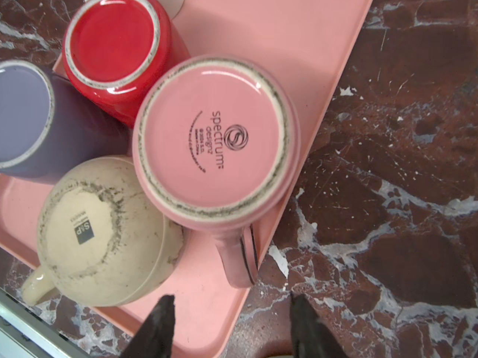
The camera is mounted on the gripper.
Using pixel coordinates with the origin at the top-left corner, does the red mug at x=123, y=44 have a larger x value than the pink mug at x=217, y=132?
no
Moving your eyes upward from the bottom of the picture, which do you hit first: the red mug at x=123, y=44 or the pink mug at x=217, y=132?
the pink mug
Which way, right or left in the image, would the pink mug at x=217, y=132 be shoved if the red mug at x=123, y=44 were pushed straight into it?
right
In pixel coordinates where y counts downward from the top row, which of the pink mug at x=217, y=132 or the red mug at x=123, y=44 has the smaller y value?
the red mug
